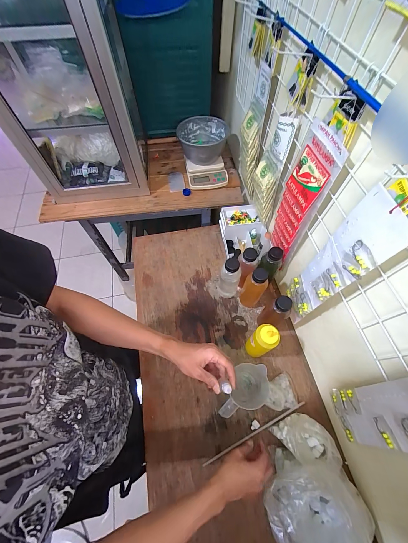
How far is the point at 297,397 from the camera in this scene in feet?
2.039

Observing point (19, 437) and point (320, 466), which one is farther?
point (320, 466)

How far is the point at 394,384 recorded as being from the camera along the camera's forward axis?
0.358m

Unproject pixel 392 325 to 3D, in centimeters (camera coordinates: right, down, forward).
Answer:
(31.3, 9.0, 37.0)

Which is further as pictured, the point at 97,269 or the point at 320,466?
the point at 97,269

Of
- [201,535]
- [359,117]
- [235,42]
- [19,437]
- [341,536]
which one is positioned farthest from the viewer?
[235,42]

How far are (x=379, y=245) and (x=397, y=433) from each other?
1.032ft

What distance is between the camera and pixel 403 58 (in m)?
0.287

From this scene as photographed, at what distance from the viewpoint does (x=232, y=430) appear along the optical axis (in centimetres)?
59.2

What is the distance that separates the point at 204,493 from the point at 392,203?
0.564 metres

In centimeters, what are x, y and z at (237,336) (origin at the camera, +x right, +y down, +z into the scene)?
(10.8, 20.7, 71.0)

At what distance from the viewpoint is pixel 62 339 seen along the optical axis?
0.321 meters

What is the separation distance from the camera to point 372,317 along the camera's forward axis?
407mm

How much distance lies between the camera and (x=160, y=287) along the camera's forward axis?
785mm

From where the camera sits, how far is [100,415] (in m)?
0.373

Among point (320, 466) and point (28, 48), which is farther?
point (28, 48)

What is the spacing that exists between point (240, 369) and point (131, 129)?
32.57 inches

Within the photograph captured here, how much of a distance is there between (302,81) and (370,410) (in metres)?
0.652

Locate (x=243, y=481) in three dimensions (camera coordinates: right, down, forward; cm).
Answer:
(7.7, 41.2, 43.6)

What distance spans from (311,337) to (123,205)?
0.795 meters

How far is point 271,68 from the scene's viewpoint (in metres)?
0.537

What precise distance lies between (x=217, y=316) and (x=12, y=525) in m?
0.575

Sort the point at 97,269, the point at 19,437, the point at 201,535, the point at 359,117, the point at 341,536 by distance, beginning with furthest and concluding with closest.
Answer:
the point at 97,269, the point at 201,535, the point at 341,536, the point at 359,117, the point at 19,437
